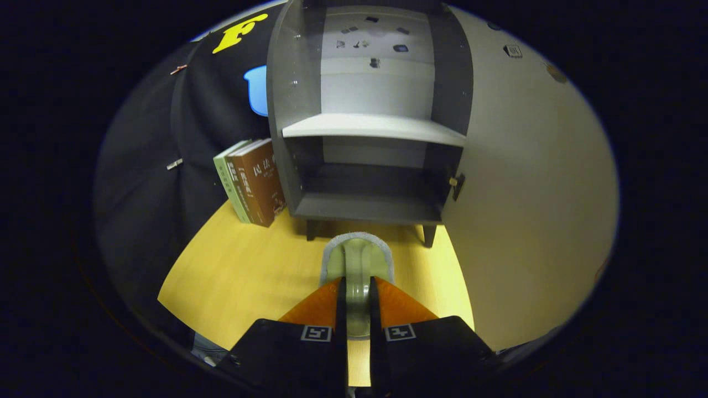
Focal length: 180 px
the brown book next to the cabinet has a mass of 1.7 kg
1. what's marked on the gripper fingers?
Each finger has a square black-and-white fiducial-style marker on it.
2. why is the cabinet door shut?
It isn't, the cabinet is open.
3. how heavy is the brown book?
The brown book has a mass of 1.7 kg.
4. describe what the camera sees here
A fisheye view of a gripper at a pale green object on a yellow table, with an open grey cabinet behind it and books standing to the left.
5. distance camera the small latch near 456,183
Measure in cm. Return JSON.
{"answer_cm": 29.7}
6. Please report the distance between the lens and the yellow wooden table near 248,277. Measure in cm. Return JSON.
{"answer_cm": 35.4}
